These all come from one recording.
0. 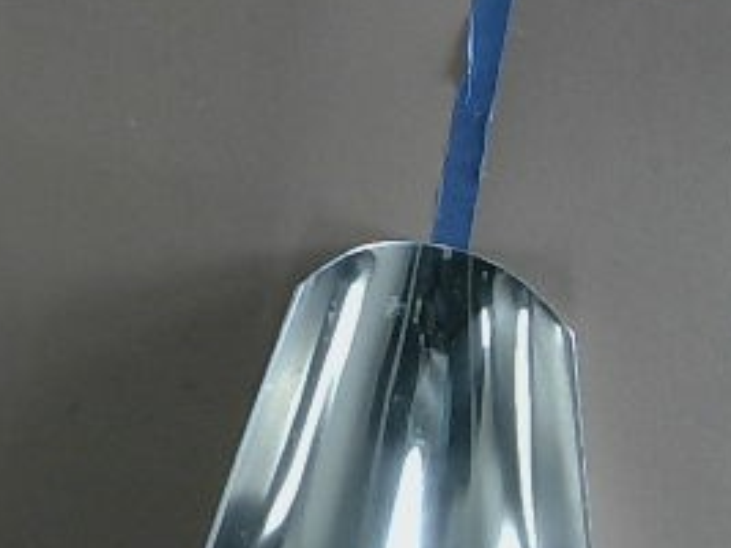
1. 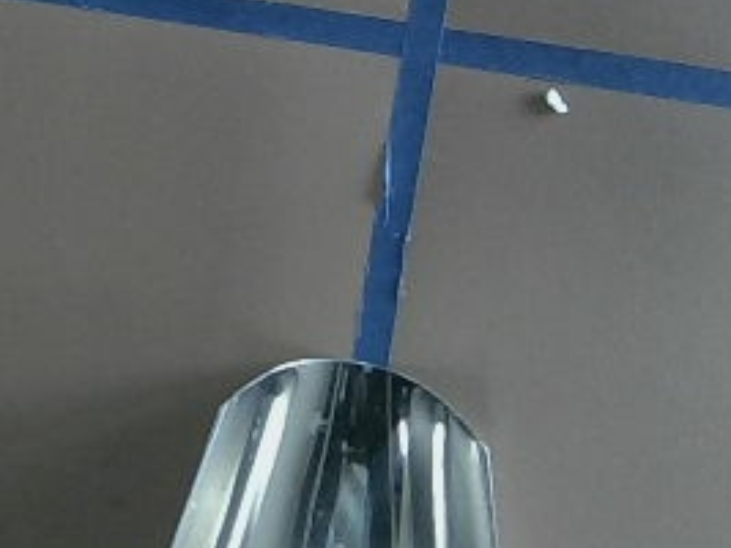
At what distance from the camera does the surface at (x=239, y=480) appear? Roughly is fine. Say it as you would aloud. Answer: Thirty-three centimetres.
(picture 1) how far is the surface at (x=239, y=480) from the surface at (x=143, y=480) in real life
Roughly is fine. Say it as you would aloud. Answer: Four centimetres.
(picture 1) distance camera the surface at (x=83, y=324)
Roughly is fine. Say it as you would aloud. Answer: Thirty-five centimetres.
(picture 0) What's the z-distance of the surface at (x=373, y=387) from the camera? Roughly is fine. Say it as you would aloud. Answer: Thirty-two centimetres.
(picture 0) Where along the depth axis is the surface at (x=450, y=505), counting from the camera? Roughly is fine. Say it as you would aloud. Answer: Thirty-two centimetres.
